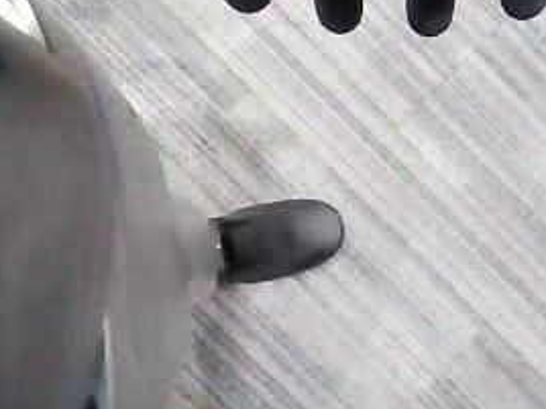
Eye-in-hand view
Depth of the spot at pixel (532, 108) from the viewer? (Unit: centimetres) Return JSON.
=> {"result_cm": 55.4}
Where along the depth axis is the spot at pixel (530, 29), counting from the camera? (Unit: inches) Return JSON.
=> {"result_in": 22.0}
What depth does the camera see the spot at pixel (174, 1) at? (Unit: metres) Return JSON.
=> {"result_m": 0.576}
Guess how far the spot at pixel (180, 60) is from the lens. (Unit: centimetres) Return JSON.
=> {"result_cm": 57.3}
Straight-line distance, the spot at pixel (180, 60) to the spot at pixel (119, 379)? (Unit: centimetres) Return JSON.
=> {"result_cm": 44.2}
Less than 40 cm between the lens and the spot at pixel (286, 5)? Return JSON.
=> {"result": false}
